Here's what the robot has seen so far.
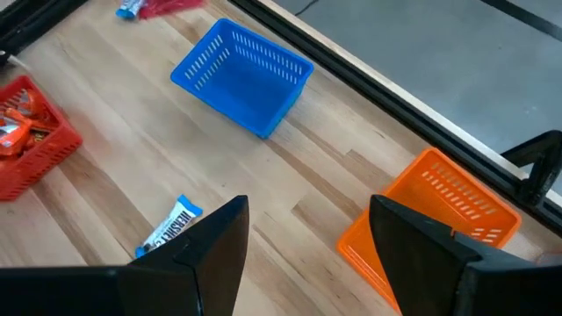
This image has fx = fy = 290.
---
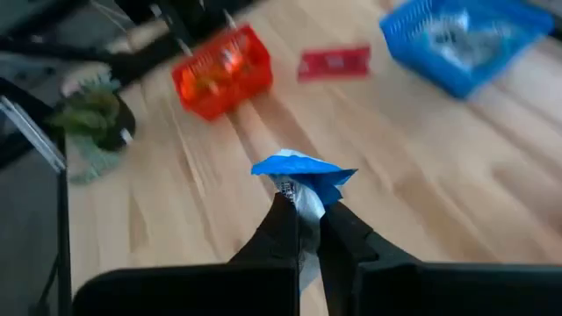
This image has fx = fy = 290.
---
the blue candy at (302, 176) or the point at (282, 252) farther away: blue candy at (302, 176)
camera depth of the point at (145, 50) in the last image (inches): 23.8
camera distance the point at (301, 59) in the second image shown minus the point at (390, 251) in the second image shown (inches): 16.1
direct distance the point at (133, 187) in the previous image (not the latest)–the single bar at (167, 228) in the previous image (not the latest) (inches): 3.3
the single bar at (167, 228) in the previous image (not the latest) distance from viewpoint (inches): 13.7
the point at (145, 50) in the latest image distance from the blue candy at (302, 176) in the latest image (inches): 25.0
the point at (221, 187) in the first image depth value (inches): 14.7
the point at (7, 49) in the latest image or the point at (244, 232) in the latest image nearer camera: point at (244, 232) in the latest image
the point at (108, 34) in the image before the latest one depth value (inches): 18.5
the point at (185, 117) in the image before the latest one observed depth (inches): 16.1
